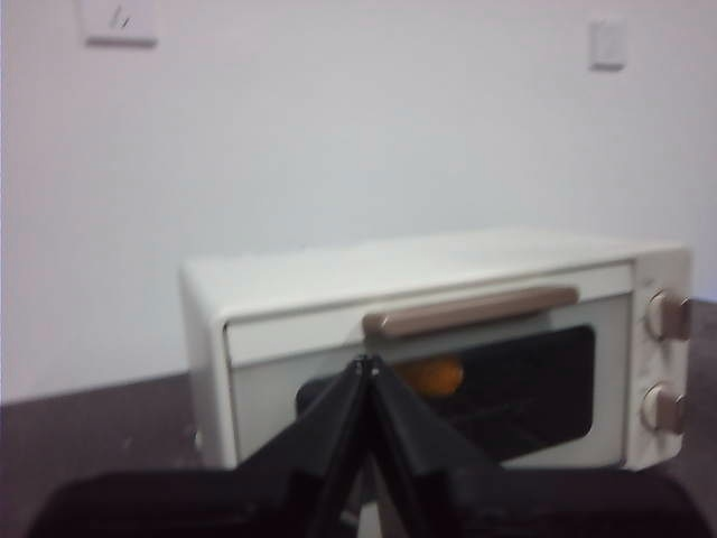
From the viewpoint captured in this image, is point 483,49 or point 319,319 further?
point 483,49

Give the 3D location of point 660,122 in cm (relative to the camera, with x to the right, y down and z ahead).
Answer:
(58.3, -29.2, 101.6)

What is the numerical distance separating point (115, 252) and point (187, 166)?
153 millimetres

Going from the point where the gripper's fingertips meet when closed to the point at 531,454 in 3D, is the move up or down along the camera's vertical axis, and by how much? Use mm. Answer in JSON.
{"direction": "down", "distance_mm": 102}

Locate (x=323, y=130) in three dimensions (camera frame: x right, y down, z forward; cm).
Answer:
(-6.7, -21.2, 77.5)

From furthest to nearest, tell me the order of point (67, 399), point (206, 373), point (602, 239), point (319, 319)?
point (67, 399), point (602, 239), point (206, 373), point (319, 319)

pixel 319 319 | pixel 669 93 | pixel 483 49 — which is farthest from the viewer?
pixel 669 93

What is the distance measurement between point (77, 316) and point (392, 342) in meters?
0.567

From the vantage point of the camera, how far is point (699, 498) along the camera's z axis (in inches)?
16.24

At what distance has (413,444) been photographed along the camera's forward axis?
0.281 ft

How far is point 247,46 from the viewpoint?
71.8 cm

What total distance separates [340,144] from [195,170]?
218mm

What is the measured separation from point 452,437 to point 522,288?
25.2 cm

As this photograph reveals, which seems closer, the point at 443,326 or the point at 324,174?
the point at 443,326

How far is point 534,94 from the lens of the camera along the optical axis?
0.901 m

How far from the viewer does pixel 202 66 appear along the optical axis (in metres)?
0.701

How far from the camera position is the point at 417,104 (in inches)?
32.40

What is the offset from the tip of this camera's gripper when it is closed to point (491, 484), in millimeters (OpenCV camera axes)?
(12, -7, -68)

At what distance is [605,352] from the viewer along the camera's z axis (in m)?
0.372

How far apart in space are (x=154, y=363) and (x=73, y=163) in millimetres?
295

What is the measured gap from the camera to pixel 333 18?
0.755m

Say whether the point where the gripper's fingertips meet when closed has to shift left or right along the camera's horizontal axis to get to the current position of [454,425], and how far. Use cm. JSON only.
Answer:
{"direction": "right", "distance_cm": 5.6}

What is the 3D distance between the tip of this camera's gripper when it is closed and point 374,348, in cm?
17.3

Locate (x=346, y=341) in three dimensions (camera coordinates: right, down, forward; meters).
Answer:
(-0.011, 0.040, 0.285)

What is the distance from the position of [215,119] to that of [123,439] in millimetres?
432

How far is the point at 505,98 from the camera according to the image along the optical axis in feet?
2.888

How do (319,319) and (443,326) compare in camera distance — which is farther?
(443,326)
